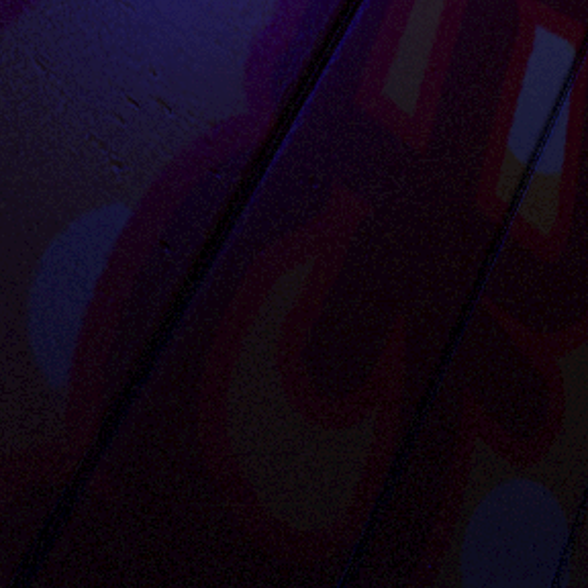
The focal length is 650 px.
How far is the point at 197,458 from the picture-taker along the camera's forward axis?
1672 millimetres

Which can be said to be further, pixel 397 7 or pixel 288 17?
pixel 397 7

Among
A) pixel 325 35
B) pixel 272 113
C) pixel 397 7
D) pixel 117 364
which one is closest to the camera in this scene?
pixel 117 364

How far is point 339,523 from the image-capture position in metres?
1.89

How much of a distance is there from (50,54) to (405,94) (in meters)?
1.13

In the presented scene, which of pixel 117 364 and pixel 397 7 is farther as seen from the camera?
pixel 397 7

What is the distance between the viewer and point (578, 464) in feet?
8.29

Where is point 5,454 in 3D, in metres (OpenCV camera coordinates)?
(-0.67, 0.37, 1.41)

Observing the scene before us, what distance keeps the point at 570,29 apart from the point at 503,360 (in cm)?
131

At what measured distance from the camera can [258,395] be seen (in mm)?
1806

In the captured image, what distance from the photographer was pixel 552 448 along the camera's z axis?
246cm

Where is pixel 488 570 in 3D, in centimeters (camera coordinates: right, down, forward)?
(66, 96, 220)

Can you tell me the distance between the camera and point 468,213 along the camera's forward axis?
7.77 feet

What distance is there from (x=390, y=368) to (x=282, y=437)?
17.8 inches

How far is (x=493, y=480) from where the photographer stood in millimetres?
2268

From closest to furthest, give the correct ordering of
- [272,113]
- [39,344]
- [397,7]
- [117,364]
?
[39,344] < [117,364] < [272,113] < [397,7]

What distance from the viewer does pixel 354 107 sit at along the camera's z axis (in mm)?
2149

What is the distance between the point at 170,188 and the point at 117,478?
767mm

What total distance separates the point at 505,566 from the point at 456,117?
154 centimetres

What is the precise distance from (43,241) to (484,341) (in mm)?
1503

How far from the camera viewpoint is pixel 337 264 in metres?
2.03

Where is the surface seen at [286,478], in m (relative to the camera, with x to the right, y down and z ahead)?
(-0.03, 0.54, 1.82)

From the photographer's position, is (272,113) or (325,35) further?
(325,35)
